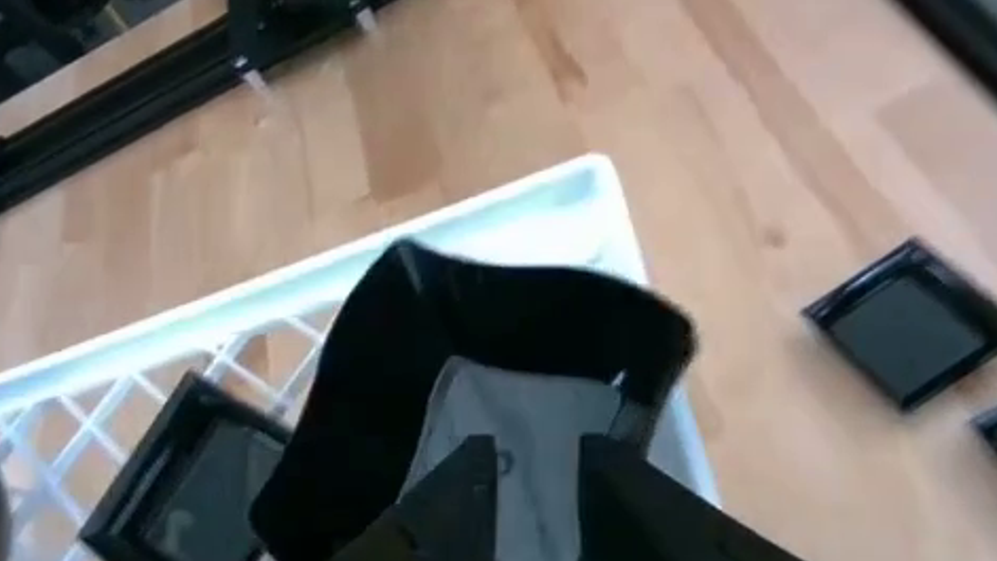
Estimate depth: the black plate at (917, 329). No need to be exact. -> Around 0.30 m.
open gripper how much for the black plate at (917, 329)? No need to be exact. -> Around 0.06 m.
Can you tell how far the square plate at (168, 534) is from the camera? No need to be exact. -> Around 0.21 m.
